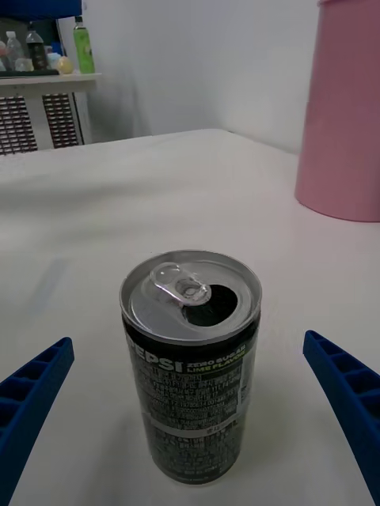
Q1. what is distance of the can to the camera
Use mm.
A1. 97 mm

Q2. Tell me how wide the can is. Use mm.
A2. 46 mm

